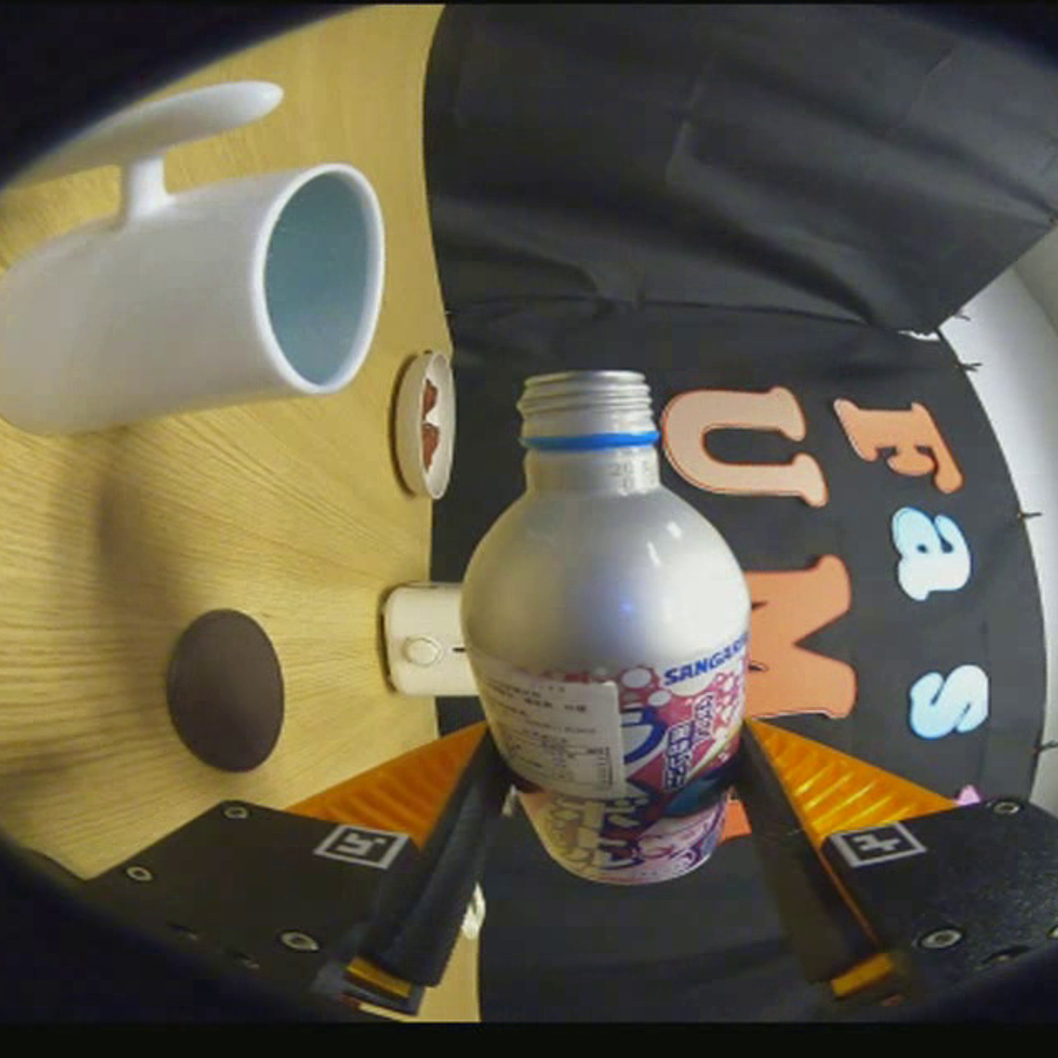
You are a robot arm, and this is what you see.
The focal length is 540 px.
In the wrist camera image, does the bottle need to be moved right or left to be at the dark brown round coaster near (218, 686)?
left
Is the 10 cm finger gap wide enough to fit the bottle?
yes
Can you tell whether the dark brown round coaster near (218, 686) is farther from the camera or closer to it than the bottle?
farther
